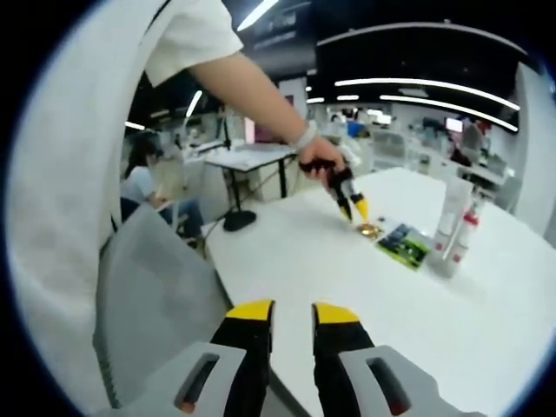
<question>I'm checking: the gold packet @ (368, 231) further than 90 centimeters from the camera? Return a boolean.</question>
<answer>false</answer>
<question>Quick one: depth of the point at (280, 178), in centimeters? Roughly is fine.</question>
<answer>93 centimeters.</answer>
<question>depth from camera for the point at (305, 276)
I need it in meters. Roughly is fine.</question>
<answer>I'd estimate 0.32 meters.</answer>
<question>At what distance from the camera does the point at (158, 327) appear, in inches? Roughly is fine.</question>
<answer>It's about 6 inches away.</answer>
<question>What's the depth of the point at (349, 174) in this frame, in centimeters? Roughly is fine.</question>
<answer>Roughly 39 centimeters.</answer>
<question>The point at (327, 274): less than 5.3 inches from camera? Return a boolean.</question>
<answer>false</answer>
